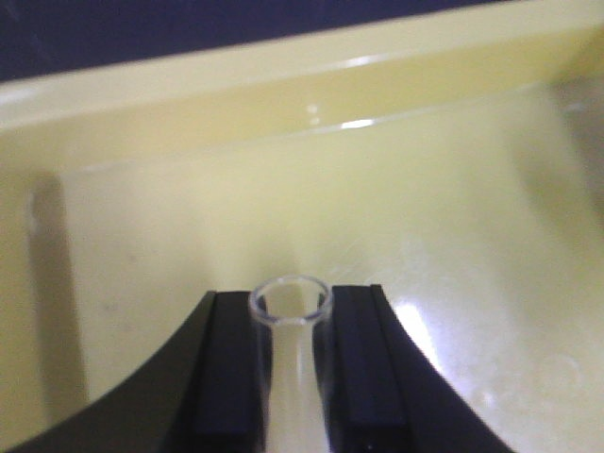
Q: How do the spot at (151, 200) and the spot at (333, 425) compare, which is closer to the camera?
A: the spot at (333, 425)
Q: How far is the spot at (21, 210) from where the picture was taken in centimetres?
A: roughly 17.1 cm
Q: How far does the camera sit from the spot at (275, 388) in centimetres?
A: roughly 13.6 cm
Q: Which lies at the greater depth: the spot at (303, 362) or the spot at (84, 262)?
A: the spot at (84, 262)
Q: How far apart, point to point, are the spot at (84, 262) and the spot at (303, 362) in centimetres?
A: roughly 10.2 cm
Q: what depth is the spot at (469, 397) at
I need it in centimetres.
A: roughly 17.4 cm
